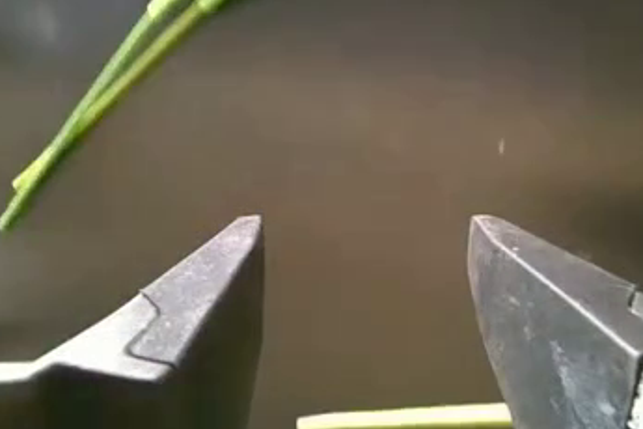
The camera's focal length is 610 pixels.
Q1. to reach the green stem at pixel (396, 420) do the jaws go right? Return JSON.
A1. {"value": true}

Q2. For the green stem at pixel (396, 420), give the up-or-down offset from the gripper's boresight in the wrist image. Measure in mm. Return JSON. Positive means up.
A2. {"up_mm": -121}

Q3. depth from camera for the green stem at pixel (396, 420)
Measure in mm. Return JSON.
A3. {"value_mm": 224}

